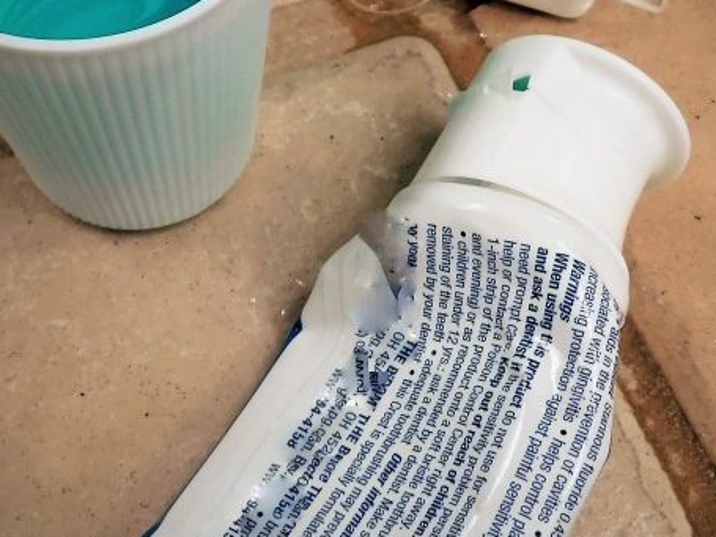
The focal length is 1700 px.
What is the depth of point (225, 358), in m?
0.253
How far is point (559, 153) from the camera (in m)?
0.239
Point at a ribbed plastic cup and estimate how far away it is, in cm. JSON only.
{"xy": [112, 85], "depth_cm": 21.5}
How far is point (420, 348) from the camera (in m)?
0.238
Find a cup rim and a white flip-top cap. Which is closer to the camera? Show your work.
Cup rim: at (90, 41), depth ≈ 20.7 cm
White flip-top cap: at (562, 129), depth ≈ 24.1 cm
Depths: 20.7 < 24.1
Closer to the camera: cup rim
